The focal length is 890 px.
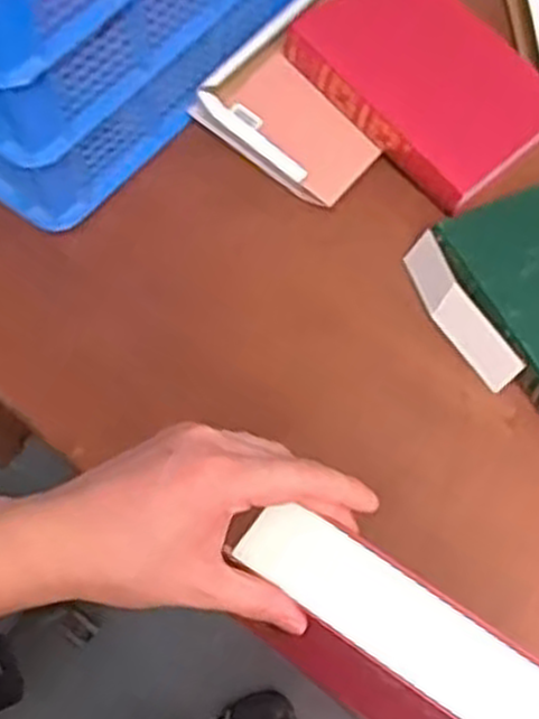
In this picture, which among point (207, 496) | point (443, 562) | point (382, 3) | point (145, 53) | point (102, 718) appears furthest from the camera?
point (102, 718)

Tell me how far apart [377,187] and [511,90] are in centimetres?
19.8

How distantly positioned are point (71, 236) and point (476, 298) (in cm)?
45.2

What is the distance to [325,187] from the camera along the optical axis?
3.326ft

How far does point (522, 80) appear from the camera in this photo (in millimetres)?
1057

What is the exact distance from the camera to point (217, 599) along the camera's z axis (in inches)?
16.88

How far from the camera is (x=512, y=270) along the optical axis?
915 mm

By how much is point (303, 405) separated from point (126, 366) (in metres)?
0.20

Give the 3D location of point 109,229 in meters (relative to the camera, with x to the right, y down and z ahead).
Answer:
(-0.178, -0.143, 1.035)

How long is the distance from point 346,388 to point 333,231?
17.8cm

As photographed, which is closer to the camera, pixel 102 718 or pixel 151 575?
pixel 151 575

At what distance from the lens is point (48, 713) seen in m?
1.60

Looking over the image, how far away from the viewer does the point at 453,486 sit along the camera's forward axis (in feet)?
2.88

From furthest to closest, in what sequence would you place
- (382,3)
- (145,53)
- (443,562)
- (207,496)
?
(382,3), (145,53), (443,562), (207,496)

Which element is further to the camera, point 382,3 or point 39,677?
point 39,677

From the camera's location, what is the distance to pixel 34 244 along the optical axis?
102.3cm

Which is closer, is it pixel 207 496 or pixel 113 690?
pixel 207 496

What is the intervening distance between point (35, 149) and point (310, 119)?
0.30 metres

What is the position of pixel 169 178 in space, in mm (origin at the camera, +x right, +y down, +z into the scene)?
(-110, -200, 1041)

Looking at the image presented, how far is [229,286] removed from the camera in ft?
3.35

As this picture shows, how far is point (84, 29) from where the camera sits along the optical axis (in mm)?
854

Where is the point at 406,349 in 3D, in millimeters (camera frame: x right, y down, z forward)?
(144, -10, 940)
